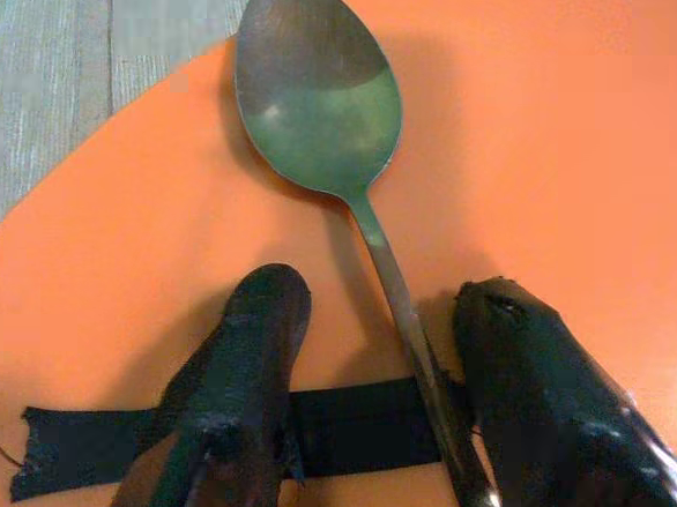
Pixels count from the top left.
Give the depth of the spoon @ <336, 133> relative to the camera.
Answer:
Around 109 mm
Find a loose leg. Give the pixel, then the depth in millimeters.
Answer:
Not found
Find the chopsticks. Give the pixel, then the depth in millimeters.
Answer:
Not visible
